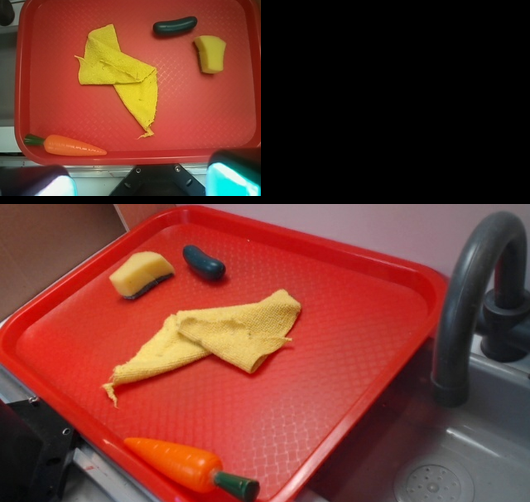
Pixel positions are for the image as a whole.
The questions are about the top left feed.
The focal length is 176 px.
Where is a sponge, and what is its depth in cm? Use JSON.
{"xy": [212, 53], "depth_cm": 25.7}
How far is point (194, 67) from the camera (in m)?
0.288
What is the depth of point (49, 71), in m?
0.281
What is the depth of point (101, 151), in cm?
26.2
